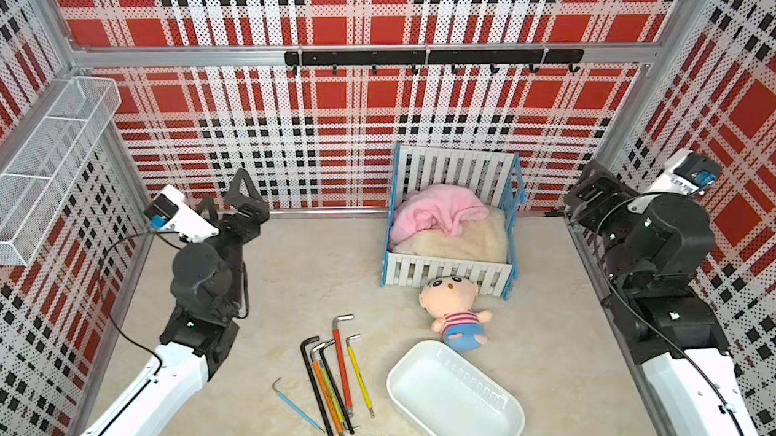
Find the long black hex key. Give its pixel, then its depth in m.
(303, 346), 0.975 m
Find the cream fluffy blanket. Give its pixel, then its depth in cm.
(484, 237), 106.3 cm
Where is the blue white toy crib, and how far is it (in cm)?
(450, 221), 102.3 cm
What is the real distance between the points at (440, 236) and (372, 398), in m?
0.395
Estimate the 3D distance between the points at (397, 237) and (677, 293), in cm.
63.0
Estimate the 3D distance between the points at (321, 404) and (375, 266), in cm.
37.5
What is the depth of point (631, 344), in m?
0.490
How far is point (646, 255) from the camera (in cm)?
48.0
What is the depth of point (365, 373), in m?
0.944
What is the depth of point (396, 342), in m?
0.996
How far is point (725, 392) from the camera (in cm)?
43.0
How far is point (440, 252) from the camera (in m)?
1.011
